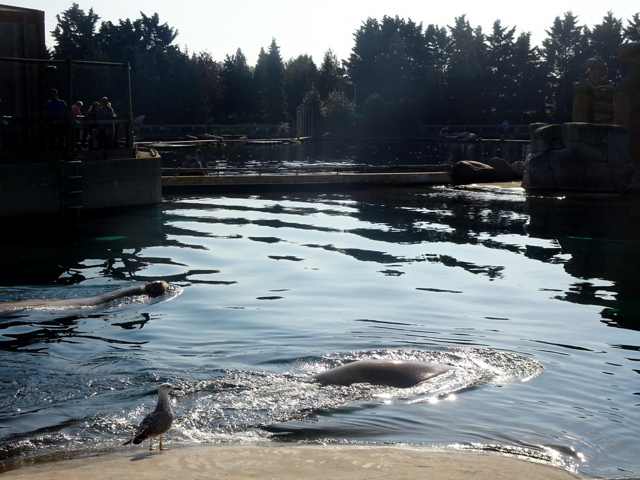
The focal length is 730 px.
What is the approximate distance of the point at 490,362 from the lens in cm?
865

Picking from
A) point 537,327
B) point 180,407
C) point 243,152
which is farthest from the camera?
point 243,152

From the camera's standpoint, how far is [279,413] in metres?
7.26

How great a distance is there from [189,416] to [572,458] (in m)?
3.56

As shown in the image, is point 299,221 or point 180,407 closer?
point 180,407

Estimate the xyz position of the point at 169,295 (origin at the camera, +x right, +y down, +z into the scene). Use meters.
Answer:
(-2.45, 0.90, 11.85)

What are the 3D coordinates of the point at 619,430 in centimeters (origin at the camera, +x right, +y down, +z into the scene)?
(280, 178, 683)

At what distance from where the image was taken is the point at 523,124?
3098 inches

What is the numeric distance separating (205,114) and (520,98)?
1342 inches

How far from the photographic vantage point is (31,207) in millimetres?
17641

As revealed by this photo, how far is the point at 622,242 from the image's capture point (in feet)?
52.8

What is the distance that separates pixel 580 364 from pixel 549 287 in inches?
157

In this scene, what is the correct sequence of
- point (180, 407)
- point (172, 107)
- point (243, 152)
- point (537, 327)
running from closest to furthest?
point (180, 407)
point (537, 327)
point (243, 152)
point (172, 107)

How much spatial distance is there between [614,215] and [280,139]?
169 feet

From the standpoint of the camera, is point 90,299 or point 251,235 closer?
point 90,299

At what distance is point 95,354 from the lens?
8.98 m

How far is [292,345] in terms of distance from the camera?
30.5 feet

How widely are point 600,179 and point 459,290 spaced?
43.7ft

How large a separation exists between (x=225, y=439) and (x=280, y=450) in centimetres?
70

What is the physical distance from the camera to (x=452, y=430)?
6820 mm

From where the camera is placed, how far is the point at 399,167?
32625mm

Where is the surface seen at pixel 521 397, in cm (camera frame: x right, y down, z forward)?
(210, 165, 761)

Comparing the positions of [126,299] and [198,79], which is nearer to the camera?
[126,299]
